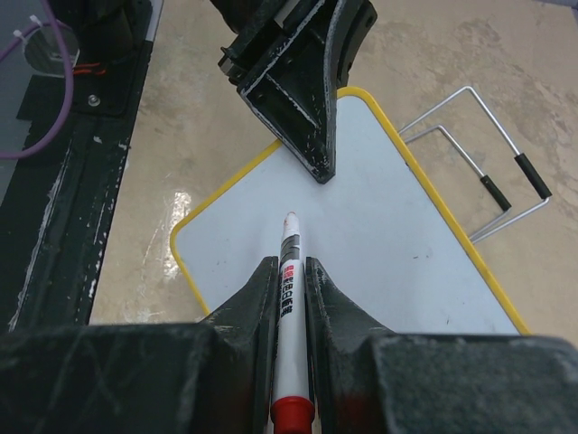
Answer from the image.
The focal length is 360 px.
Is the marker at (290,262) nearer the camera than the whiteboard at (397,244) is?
yes
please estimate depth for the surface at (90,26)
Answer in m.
approx. 0.387m
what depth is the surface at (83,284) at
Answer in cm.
approx. 35.7cm
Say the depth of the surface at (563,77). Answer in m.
approx. 0.569m
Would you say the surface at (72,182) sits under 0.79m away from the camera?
yes
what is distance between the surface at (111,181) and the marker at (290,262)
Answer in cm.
approx. 34.0cm
